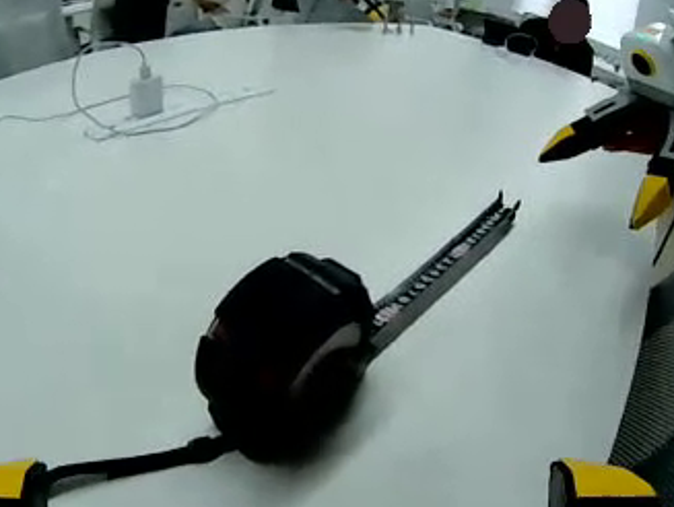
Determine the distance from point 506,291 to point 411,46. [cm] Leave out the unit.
112.8
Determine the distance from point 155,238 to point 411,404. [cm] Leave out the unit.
22.8
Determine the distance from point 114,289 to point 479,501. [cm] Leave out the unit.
26.1
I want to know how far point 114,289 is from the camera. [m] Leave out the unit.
0.273
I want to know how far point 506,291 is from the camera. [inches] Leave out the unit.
12.6
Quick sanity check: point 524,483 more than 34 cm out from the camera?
No
